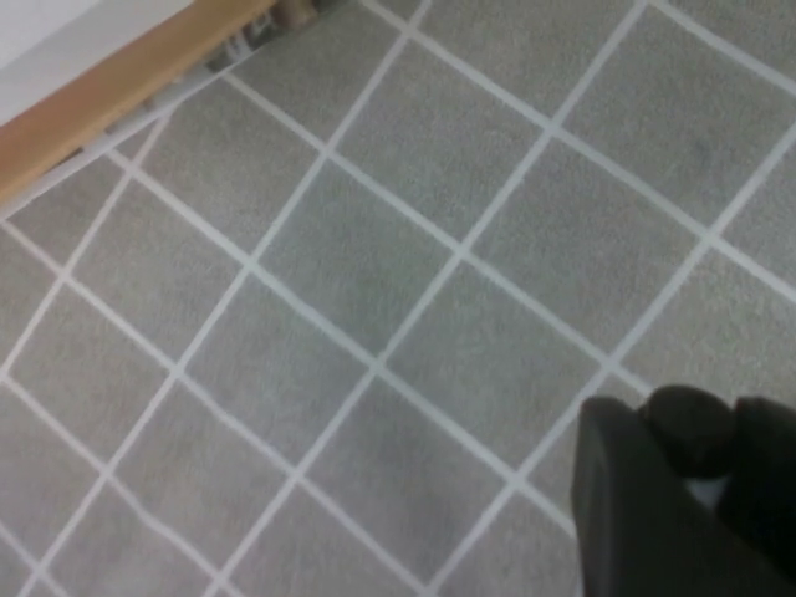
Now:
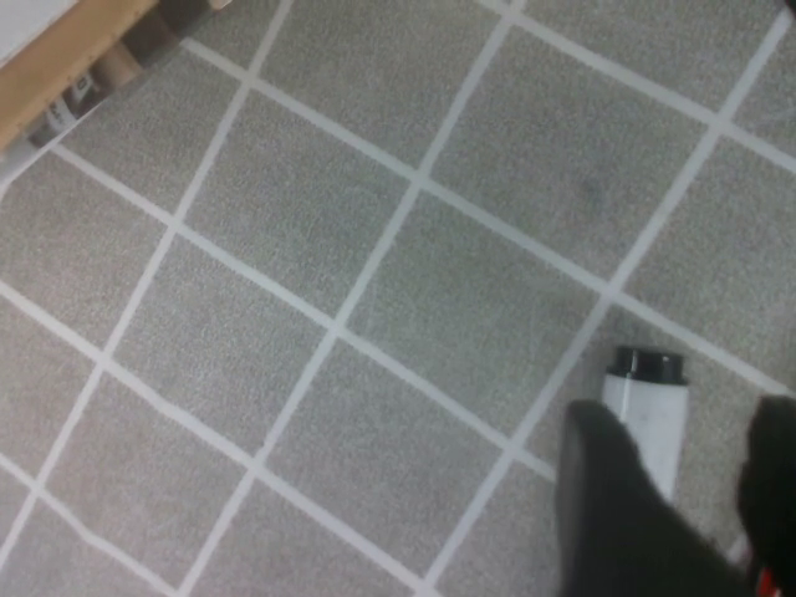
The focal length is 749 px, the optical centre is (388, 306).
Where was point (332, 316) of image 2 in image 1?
[459, 241]
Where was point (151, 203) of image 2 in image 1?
[307, 130]
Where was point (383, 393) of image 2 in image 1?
[499, 309]
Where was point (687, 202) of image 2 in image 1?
[783, 166]
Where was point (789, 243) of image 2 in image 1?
out of view
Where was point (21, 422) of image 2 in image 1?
[168, 311]
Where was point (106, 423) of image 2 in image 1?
[246, 318]
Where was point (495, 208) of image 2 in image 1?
[616, 158]
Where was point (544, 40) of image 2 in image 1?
[674, 19]
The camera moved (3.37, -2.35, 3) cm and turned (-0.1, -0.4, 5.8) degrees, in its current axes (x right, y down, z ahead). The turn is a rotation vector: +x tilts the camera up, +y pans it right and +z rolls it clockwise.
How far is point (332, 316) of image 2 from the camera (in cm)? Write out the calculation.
In image 1: (459, 241)
Lens distortion: small
Without the rotation = (459, 241) rotated by (0.1, 0.4, -5.8) degrees = (457, 233)
Shift in x = 457 - 332 = 125 px
Pixels from centre = 457 - 388 = 69 px
Depth = (focal length * move right - pixels from centre * move ahead) / shift = (749 * 3.37 - 69 * 3) / 125 = (2524.13 - 207) / 125 = 2317.13 / 125 = 18.5 cm
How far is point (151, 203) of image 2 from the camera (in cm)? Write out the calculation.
In image 1: (307, 130)
Lens distortion: small
Without the rotation = (307, 130) rotated by (0.1, 0.4, -5.8) degrees = (295, 138)
Shift in x = 295 - 151 = 144 px
Pixels from centre = 295 - 388 = -93 px
Depth = (focal length * move right - pixels from centre * move ahead) / shift = (749 * 3.37 - (-93) * 3) / 144 = (2524.13 - (-279)) / 144 = 2803.13 / 144 = 19.5 cm
